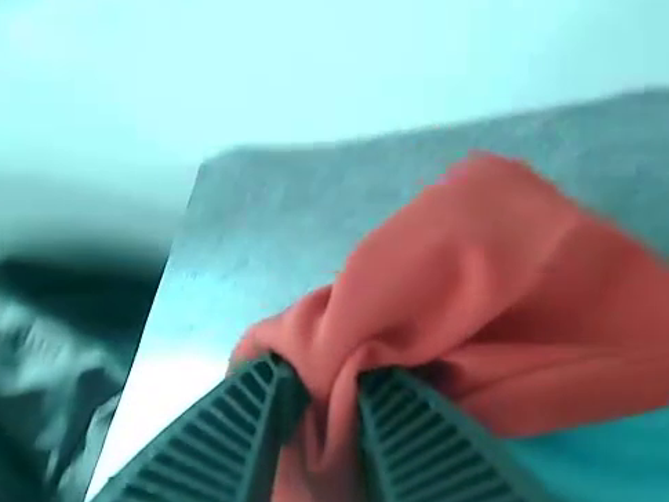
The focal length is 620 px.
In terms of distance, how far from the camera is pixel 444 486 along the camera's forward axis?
8.9cm

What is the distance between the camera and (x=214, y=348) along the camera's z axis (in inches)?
19.06

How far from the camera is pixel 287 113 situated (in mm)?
541

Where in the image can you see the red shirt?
[522, 305]

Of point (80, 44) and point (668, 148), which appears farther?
point (80, 44)

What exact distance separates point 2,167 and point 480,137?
56.0cm

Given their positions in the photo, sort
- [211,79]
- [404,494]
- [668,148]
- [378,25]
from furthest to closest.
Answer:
[211,79] > [378,25] > [668,148] > [404,494]

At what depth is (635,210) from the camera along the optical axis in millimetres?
376

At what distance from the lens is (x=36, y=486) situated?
58.5cm

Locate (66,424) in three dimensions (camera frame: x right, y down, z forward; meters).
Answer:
(-0.235, 0.152, 0.557)

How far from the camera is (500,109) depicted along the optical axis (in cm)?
47.6

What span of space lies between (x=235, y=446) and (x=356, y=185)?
40.6 centimetres

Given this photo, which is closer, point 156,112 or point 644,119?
point 644,119

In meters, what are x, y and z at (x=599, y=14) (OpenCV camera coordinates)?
(0.168, -0.150, 0.393)

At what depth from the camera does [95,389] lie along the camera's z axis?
0.547 metres

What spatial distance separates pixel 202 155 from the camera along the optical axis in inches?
24.50

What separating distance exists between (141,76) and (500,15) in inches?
12.03

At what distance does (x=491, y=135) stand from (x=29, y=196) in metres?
0.589
